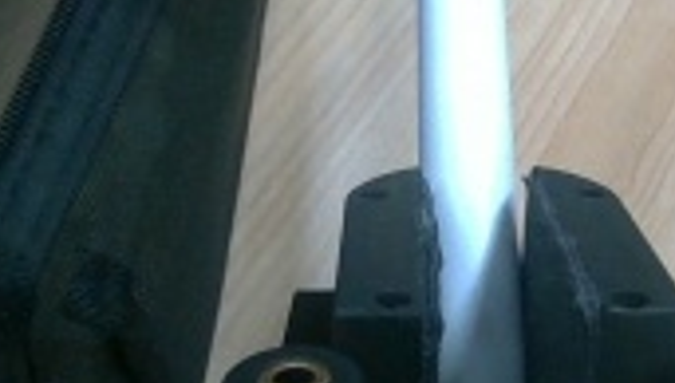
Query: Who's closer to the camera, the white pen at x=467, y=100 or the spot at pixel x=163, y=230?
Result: Going with the white pen at x=467, y=100.
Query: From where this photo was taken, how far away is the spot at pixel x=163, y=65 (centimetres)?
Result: The depth is 14.0 cm.
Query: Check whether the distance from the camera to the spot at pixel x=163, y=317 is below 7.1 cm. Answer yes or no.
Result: no
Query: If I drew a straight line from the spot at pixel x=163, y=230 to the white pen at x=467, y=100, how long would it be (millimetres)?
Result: That's roughly 53 mm.
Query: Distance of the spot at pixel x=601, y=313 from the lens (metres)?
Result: Looks like 0.075 m.
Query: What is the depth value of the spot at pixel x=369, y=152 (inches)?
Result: Close to 8.2 in.
